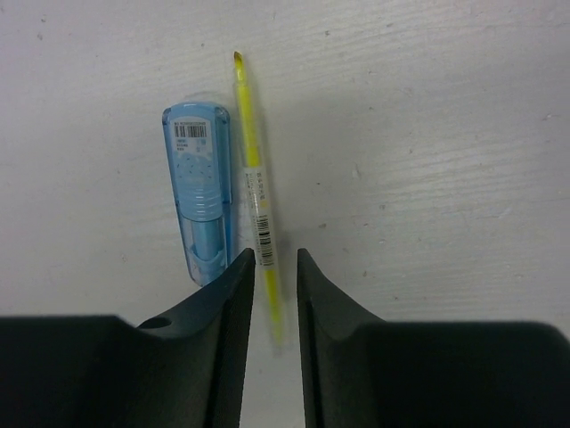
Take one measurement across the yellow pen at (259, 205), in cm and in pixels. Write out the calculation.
Real span ≈ 13.9 cm
Edges: (240, 55), (277, 345)
Span in pixels = √((277 - 240)² + (345 - 55)²) = 292 px
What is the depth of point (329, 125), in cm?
14.5
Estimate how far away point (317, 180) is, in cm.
15.3
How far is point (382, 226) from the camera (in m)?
0.157
